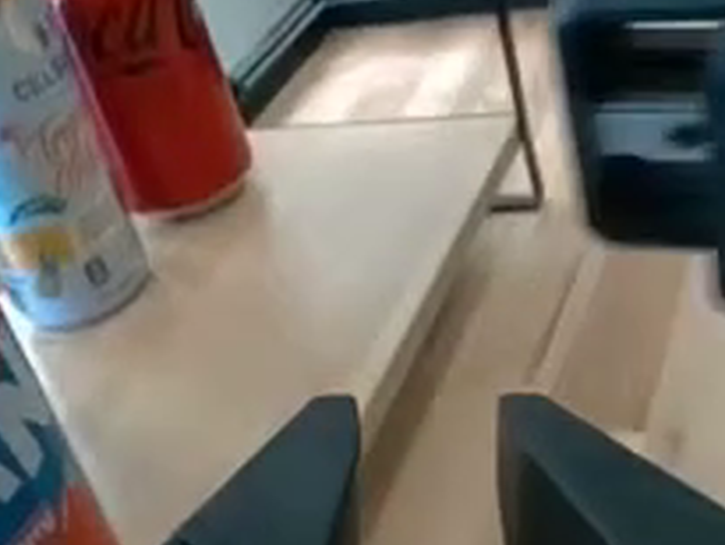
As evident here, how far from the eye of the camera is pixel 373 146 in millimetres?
513

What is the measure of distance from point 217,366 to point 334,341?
0.139 feet

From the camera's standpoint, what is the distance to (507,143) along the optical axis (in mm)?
489

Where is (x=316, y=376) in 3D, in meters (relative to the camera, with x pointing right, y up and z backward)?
(-0.016, -0.035, -0.382)

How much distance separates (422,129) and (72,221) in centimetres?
16.8

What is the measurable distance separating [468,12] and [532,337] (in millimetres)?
359

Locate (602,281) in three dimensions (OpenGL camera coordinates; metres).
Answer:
(0.096, -0.003, -0.461)

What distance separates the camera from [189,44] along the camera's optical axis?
468 millimetres

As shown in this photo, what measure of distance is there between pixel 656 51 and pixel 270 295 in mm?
270

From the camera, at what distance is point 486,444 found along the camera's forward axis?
1.310ft

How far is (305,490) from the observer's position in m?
0.083

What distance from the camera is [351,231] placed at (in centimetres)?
45.5

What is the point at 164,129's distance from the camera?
472 mm

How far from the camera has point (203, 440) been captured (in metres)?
0.369

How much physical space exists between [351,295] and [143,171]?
119 millimetres

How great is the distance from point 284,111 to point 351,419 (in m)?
0.600

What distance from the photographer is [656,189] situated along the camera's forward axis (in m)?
0.194

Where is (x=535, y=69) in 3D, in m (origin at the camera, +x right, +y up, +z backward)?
(0.098, 0.115, -0.650)

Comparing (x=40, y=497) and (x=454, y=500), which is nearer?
(x=40, y=497)
